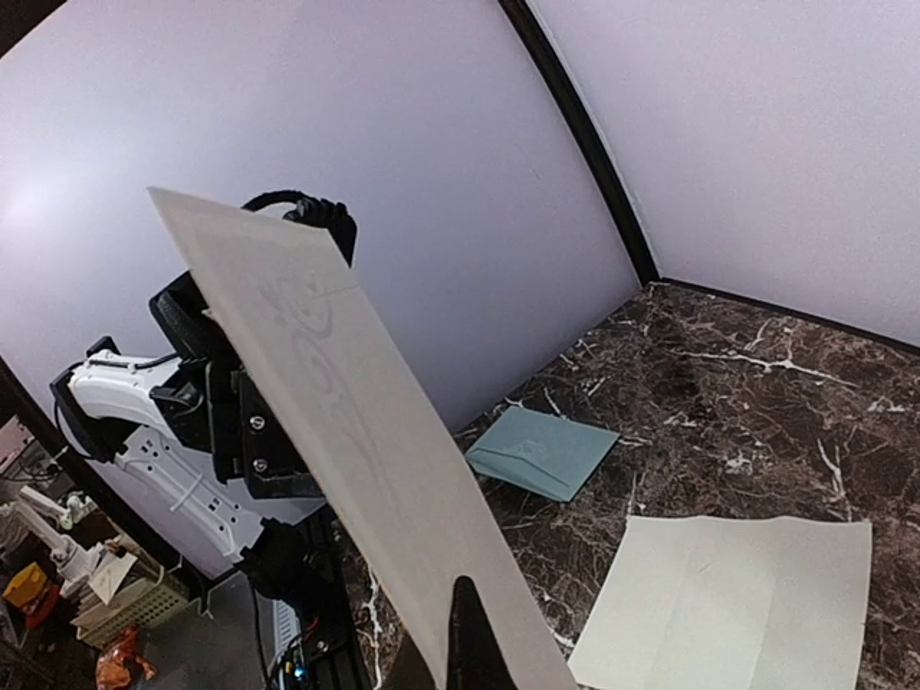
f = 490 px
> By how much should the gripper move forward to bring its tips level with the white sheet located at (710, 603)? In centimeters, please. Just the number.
15.5
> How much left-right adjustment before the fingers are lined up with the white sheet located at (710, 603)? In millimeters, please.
right 229
